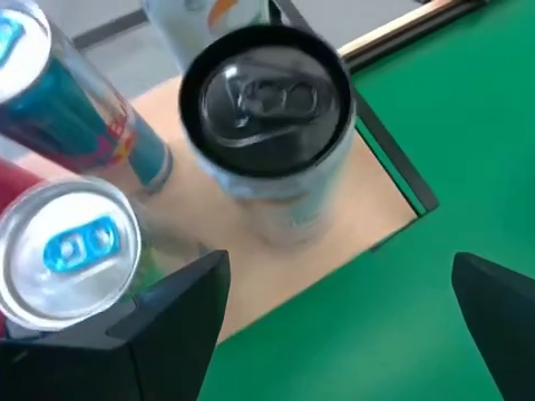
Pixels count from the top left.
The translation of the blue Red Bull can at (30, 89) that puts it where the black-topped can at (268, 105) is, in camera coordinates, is 96 mm to the right, 14 mm down and 28 mm back.
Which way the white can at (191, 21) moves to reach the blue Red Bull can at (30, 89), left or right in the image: left.
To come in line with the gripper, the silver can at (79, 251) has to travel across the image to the right.
